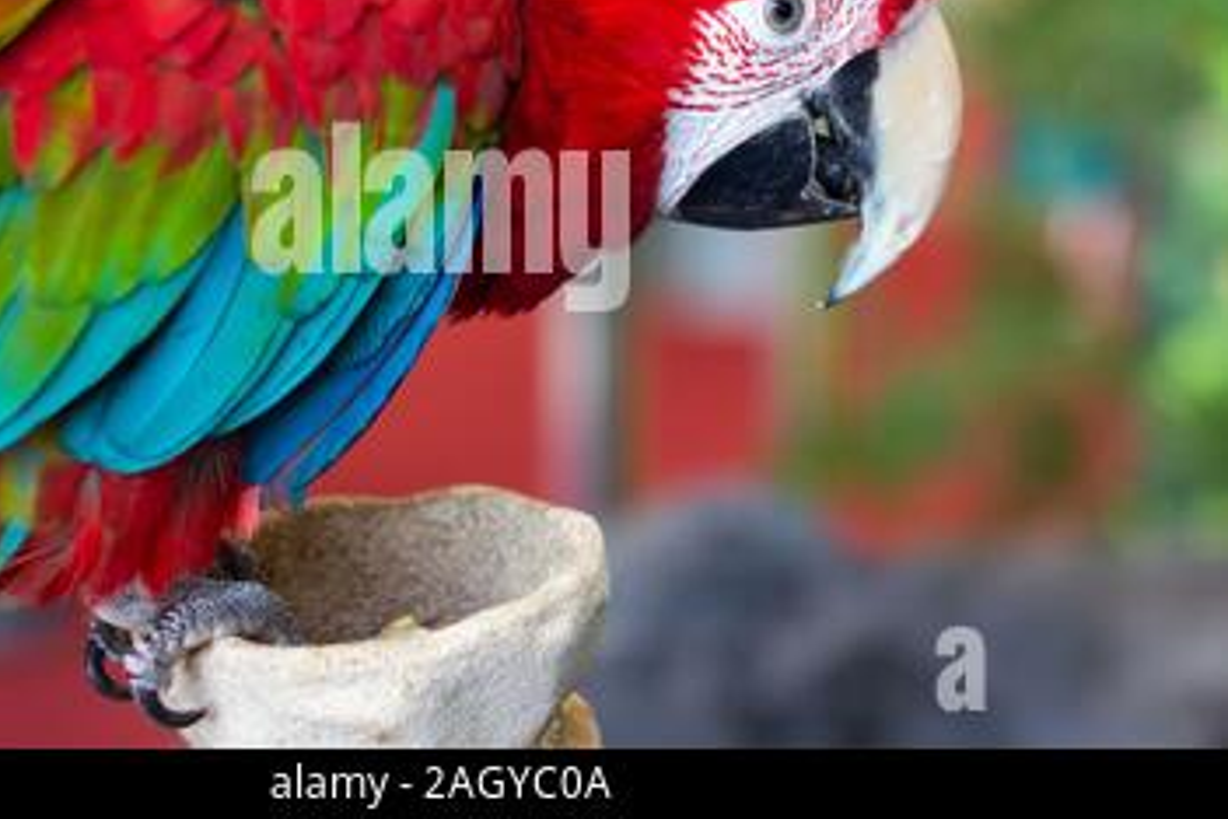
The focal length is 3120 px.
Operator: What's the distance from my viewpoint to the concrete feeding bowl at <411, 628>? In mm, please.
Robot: ~863 millimeters.
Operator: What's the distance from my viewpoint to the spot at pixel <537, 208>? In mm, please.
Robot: ~894 millimeters.
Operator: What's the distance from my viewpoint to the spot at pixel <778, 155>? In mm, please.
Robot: ~890 millimeters.
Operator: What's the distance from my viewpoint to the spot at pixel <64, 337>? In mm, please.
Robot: ~814 millimeters.
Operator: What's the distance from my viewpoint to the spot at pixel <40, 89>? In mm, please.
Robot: ~812 millimeters.
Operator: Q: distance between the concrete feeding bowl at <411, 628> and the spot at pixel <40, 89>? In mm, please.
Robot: ~182 millimeters.
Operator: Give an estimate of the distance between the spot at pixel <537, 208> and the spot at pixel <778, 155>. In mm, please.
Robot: ~70 millimeters.
